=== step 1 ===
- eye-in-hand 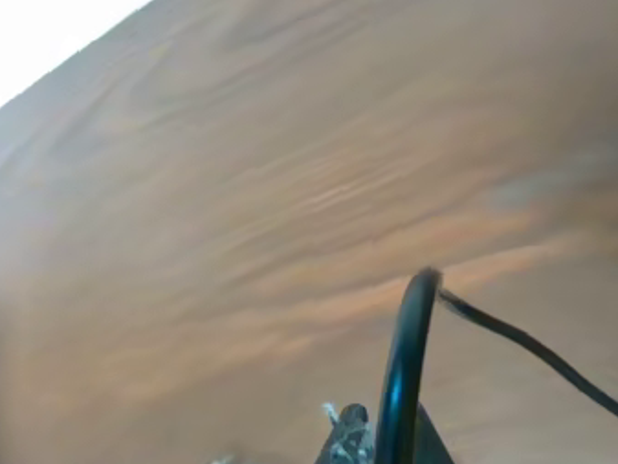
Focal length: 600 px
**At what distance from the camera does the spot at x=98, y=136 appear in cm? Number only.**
51.4

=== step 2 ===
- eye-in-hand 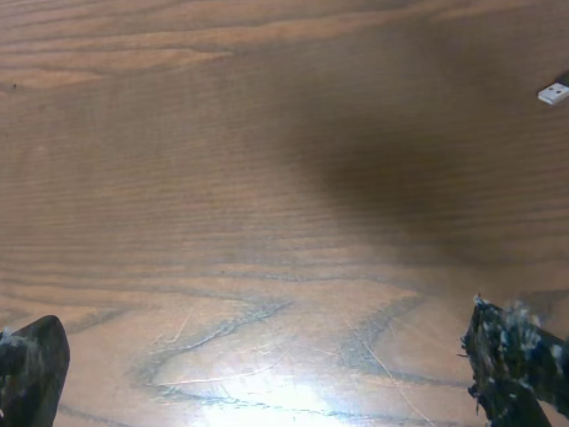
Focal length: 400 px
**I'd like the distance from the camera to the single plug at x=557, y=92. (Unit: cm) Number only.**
25.1

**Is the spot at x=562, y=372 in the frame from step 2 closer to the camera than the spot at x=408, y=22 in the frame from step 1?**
Yes

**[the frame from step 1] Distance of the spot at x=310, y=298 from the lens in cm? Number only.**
33.8

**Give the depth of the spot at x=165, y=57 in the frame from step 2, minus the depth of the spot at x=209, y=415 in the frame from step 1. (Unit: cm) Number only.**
-6.1

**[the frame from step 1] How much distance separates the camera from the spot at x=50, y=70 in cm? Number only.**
60.0

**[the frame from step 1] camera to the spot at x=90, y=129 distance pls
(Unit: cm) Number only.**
52.5

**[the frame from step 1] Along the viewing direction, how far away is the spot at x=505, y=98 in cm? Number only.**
30.3

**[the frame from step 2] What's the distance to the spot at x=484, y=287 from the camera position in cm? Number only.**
23.8

